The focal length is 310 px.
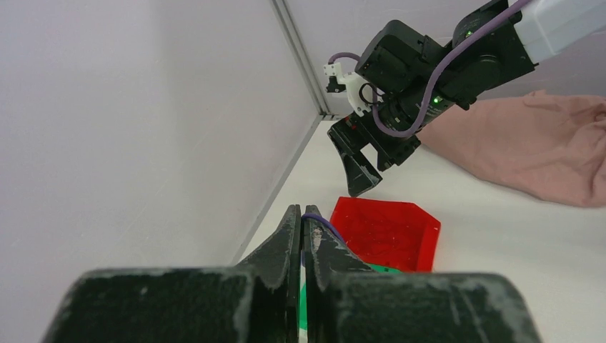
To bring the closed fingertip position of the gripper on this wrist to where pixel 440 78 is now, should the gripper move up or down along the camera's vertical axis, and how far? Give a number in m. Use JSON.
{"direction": "up", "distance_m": 0.121}

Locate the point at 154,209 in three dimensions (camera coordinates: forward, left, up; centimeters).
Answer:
(54.2, 27.2, -6.6)

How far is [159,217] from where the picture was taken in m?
0.550

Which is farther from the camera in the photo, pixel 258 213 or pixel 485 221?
pixel 258 213

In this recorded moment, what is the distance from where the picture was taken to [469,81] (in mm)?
321

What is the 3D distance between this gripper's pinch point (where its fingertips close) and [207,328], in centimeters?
12.0

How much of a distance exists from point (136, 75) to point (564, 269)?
0.720m

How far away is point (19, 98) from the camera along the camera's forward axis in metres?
0.386

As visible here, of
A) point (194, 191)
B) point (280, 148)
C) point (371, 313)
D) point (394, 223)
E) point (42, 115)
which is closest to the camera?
point (371, 313)

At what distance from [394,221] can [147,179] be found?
17.33 inches

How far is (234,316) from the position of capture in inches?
1.19

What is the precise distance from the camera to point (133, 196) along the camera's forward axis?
510mm

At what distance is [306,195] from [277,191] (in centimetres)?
9.0

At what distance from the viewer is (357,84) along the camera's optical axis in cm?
42.7

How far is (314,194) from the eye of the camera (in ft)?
2.409

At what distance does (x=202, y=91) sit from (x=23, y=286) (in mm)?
406

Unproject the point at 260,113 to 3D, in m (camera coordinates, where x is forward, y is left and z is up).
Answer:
(0.747, 0.115, 0.141)

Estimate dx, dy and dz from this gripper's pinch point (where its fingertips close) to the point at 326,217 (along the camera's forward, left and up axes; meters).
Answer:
(0.525, -0.043, -0.080)

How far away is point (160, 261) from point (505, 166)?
25.42 inches

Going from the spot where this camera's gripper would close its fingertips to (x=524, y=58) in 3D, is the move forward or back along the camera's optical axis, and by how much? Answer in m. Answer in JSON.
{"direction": "forward", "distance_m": 0.138}

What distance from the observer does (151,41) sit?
0.514 meters

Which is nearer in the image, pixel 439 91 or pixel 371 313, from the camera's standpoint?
pixel 371 313

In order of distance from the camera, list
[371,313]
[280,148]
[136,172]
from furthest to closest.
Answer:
[280,148] > [136,172] > [371,313]

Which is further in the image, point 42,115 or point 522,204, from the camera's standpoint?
point 522,204

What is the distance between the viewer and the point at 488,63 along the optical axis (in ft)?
0.982

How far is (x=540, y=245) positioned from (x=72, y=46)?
0.751m

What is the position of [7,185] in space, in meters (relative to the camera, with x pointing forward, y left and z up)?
(0.382, 0.375, -0.016)
